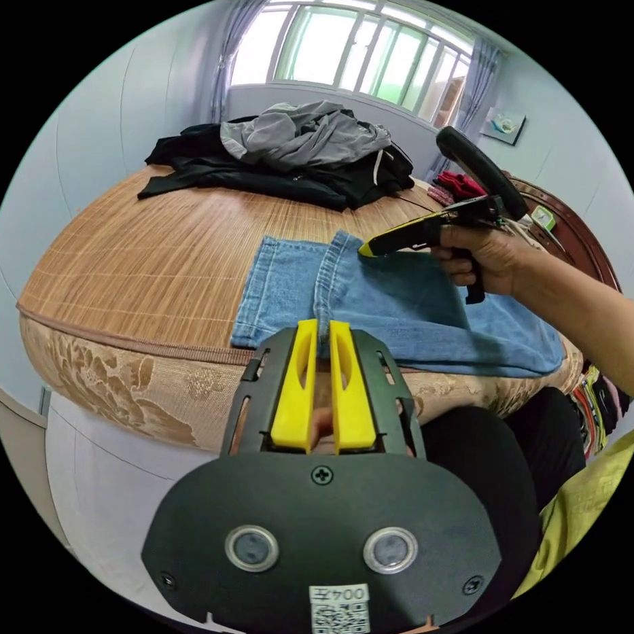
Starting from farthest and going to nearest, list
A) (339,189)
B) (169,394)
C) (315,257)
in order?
(339,189) → (315,257) → (169,394)

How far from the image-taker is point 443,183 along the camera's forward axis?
3.404 ft

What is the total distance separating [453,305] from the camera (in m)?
0.32

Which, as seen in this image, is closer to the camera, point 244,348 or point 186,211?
point 244,348

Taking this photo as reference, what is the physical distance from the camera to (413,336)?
0.875 ft

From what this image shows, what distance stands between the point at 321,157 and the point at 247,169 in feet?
0.88

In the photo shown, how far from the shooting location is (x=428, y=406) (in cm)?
24.4

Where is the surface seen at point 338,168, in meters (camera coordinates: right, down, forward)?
(0.079, -0.569, 0.607)

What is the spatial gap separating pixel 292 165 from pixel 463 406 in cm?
81.7

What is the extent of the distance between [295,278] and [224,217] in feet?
0.95

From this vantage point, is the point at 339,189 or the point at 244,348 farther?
the point at 339,189

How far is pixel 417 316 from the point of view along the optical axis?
308mm

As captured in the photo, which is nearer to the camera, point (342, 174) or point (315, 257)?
point (315, 257)

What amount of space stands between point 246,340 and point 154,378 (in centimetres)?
14.4

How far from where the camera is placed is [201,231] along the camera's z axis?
1.216 ft

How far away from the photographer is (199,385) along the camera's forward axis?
20.5cm

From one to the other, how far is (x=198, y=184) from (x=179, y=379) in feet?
2.28

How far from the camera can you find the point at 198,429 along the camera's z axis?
0.21 m

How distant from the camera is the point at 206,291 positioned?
0.906ft

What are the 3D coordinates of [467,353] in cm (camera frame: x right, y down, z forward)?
(26.0, 6.1, 26.8)

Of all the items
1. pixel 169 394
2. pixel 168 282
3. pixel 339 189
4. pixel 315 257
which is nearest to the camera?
pixel 169 394

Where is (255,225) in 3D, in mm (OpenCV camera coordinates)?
(-146, -218, 415)

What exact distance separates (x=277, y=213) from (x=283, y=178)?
0.21m
